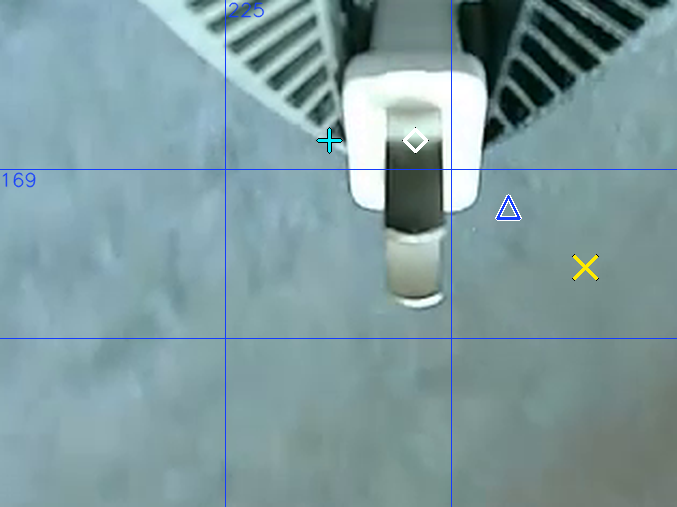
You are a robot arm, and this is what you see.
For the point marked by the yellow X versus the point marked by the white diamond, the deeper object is the point marked by the yellow X.
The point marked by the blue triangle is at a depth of 28.9 centimetres.
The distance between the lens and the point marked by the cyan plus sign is 12.4 centimetres.
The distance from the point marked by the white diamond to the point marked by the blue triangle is 18.2 centimetres.
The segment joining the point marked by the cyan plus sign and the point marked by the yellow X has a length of 22.0 centimetres.
